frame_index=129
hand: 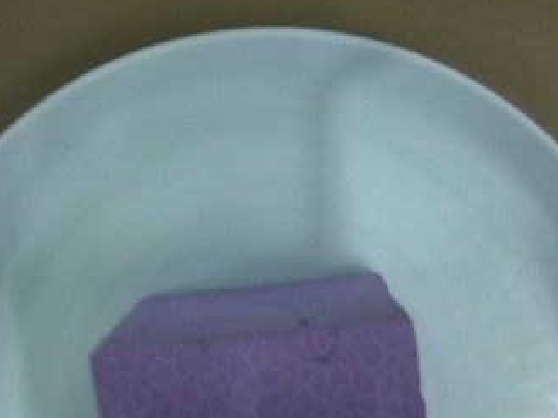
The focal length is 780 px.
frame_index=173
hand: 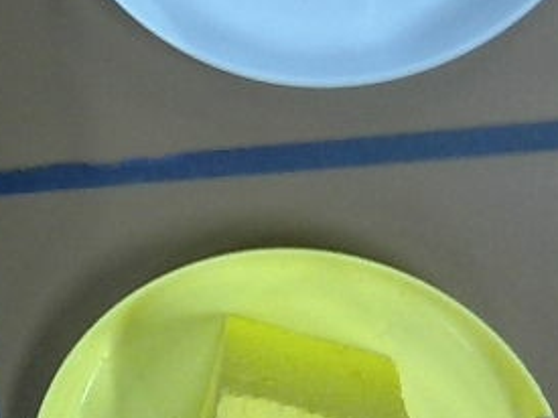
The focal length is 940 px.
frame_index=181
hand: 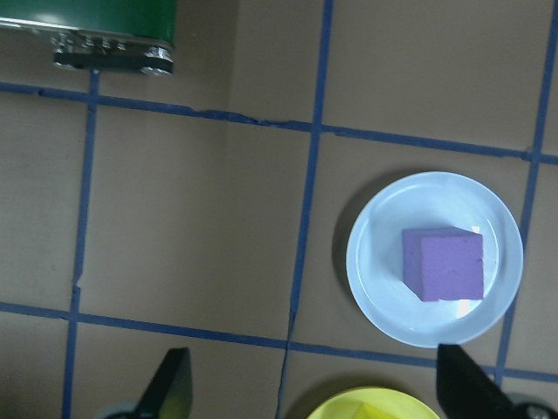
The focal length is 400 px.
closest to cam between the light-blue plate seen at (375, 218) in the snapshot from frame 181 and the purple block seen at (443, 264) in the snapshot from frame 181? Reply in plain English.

Out of the light-blue plate seen at (375, 218) in the snapshot from frame 181 and the purple block seen at (443, 264) in the snapshot from frame 181, closest to the camera is the purple block.

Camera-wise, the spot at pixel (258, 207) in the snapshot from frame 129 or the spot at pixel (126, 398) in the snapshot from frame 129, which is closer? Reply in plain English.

Comparing the spot at pixel (258, 207) in the snapshot from frame 129 with the spot at pixel (126, 398) in the snapshot from frame 129, the nearer to the camera is the spot at pixel (126, 398) in the snapshot from frame 129.

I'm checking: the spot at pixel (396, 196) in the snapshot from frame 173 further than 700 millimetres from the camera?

no

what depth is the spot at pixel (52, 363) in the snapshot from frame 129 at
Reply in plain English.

The spot at pixel (52, 363) in the snapshot from frame 129 sits 215 millimetres from the camera.

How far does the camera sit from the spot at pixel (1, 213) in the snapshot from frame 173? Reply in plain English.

The distance between the lens and the spot at pixel (1, 213) in the snapshot from frame 173 is 334 millimetres.

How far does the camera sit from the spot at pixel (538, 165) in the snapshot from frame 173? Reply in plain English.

Along the camera's viewing axis, the spot at pixel (538, 165) in the snapshot from frame 173 is 324 millimetres out.

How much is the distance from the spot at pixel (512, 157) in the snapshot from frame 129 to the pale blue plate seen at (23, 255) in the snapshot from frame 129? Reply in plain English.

The real-world distance between the spot at pixel (512, 157) in the snapshot from frame 129 and the pale blue plate seen at (23, 255) in the snapshot from frame 129 is approximately 134 millimetres.

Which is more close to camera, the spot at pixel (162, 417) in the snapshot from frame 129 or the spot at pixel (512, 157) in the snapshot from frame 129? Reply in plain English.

Depth-wise, of the spot at pixel (162, 417) in the snapshot from frame 129 and the spot at pixel (512, 157) in the snapshot from frame 129, the nearer is the spot at pixel (162, 417) in the snapshot from frame 129.

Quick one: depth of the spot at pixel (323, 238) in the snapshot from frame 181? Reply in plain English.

The spot at pixel (323, 238) in the snapshot from frame 181 is at a depth of 452 millimetres.

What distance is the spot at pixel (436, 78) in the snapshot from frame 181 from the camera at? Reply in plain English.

The range from the camera to the spot at pixel (436, 78) in the snapshot from frame 181 is 439 millimetres.

